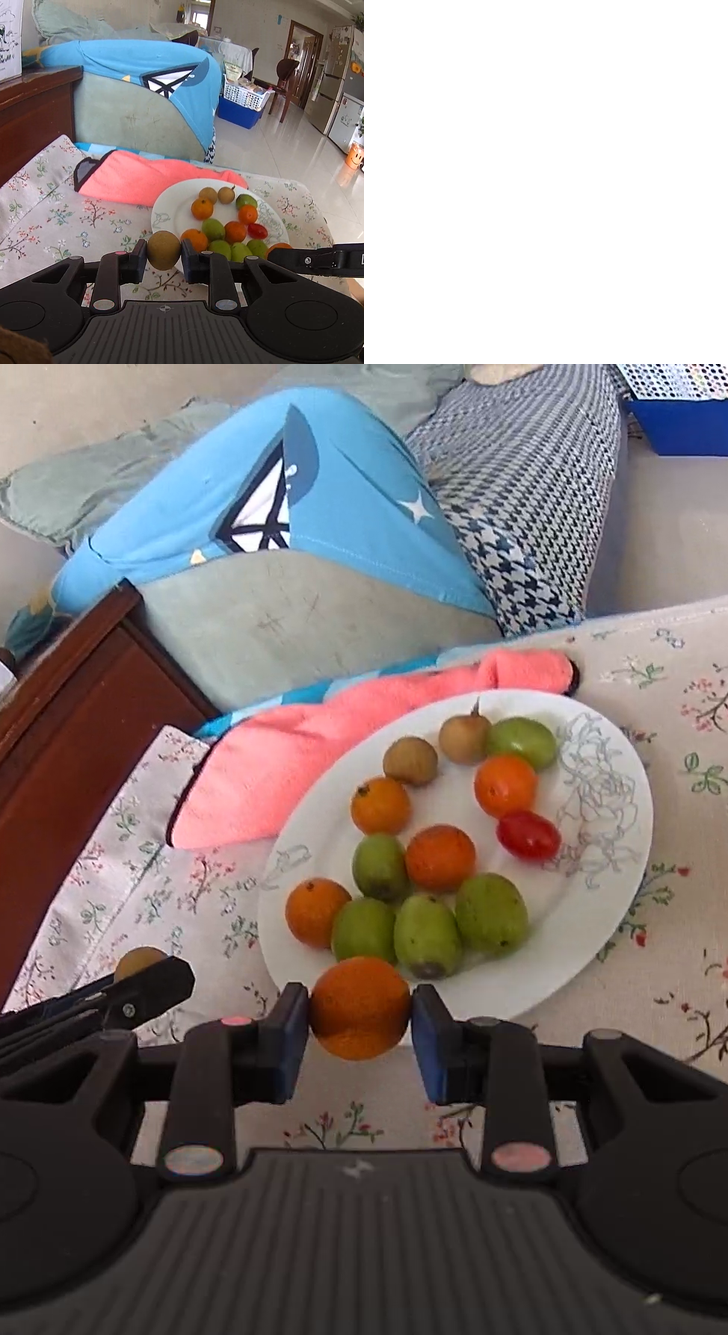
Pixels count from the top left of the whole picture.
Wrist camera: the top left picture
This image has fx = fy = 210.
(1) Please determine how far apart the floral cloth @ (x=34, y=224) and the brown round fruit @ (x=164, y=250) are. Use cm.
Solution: 22.0 cm
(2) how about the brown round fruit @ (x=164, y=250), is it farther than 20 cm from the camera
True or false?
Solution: false
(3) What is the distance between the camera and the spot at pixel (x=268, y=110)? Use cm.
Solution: 253.1 cm
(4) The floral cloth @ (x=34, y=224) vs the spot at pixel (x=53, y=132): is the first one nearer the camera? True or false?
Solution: true
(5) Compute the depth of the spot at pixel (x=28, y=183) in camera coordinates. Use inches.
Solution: 10.4 in
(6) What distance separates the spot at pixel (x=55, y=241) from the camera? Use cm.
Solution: 22.0 cm
